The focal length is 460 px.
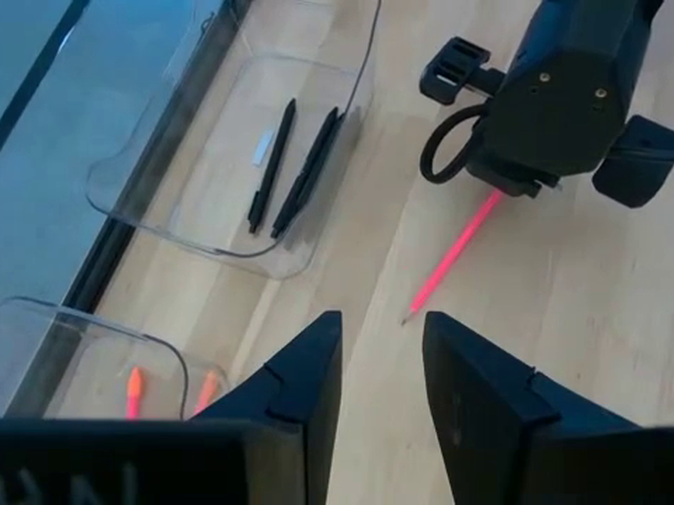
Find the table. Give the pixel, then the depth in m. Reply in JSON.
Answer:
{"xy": [382, 368], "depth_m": 0.381}

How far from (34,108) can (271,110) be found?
1714mm

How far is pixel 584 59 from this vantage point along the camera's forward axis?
20.3cm

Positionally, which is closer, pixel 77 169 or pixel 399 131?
pixel 399 131

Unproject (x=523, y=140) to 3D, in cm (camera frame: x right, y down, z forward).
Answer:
(10.1, -6.1, 24.5)

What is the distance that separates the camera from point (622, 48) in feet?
0.69

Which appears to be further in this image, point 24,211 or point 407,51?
point 24,211

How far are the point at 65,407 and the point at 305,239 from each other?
0.864 feet

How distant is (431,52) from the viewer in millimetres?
470

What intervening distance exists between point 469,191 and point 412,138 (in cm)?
7.8

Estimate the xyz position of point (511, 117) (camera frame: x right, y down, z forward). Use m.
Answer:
(0.092, -0.071, 0.237)

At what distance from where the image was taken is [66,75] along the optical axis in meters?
1.76

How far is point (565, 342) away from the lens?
36.7 centimetres

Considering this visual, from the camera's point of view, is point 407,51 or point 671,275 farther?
point 407,51

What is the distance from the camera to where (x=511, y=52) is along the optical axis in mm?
456

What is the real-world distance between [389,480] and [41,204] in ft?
5.52

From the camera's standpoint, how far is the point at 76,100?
171.8 cm

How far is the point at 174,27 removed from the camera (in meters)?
1.64
